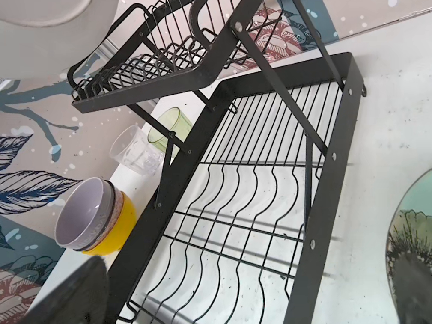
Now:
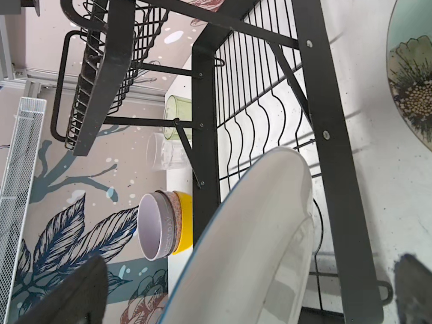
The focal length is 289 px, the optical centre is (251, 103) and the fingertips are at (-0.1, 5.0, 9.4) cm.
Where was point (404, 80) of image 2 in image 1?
[401, 242]
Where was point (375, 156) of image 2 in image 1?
[339, 289]
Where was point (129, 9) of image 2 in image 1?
[231, 44]
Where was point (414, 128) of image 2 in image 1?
[393, 291]
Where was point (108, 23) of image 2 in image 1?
[212, 44]
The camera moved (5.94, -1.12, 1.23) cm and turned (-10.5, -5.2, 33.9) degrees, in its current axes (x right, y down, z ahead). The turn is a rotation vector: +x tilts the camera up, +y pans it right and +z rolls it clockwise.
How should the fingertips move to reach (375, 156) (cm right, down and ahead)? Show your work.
Same point in image 1: (339, 289)
Lens distortion: small, but non-square pixels can throw off triangulation
Depth ≈ 28.9 cm
Right of the camera ≈ 12.3 cm
Down from the camera ≈ 4.9 cm
Offset = (right, down, depth) − fingertips = (12.3, 4.9, 28.9) − (-0.1, 5.0, 9.4) = (12.4, -0.1, 19.5) cm
Between the fingers? no
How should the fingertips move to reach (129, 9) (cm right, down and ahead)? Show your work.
Same point in image 1: (231, 44)
Lens distortion: small
Corrected for the turn = (231, 44) rotated by (10.5, 5.2, -33.9) degrees = (209, 5)
Shift in x = 209 − 129 = 80 px
Pixels from centre = 209 − 251 = -42 px
Depth = (focal length × move right − pixels from centre × move ahead) ÷ shift = (289 × 5.94 − (-42) × 1.23) ÷ 80 = (1716.66 − (-51.66)) ÷ 80 = 1768.32 ÷ 80 = 22.1 cm
Right of the camera ≈ -9.3 cm
Down from the camera ≈ -6.8 cm
Offset = (right, down, depth) − fingertips = (-9.3, -6.8, 22.1) − (-0.1, 5.0, 9.4) = (-9.2, -11.8, 12.7) cm
Between the fingers? no
